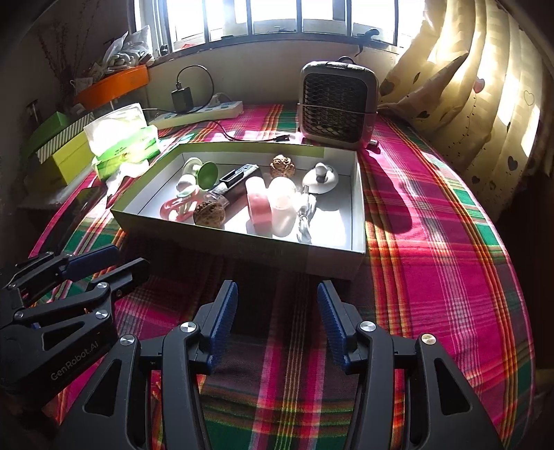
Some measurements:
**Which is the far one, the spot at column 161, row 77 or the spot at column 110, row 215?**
Looks like the spot at column 161, row 77.

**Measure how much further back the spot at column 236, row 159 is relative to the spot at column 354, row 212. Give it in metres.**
0.071 m, approximately.

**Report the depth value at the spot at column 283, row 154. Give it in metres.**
Estimated at 0.246 m.

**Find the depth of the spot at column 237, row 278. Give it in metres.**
It's roughly 0.161 m from the lens.

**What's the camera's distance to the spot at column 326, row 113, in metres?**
0.267 m, roughly.

